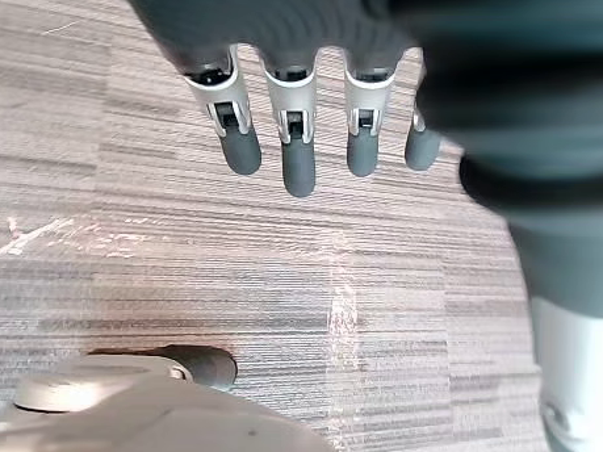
Input: The point at (107, 234) — depth?
1: 0.540 m
2: 0.332 m
3: 0.880 m
Output: 1
Input: How much distance separates the camera from the point at (20, 4)?
1: 1.185 m
2: 0.562 m
Output: 2
Input: So how far away from us is the point at (587, 359) in this picture?
1: 0.242 m
2: 0.071 m
3: 0.449 m
4: 0.131 m
Output: 2
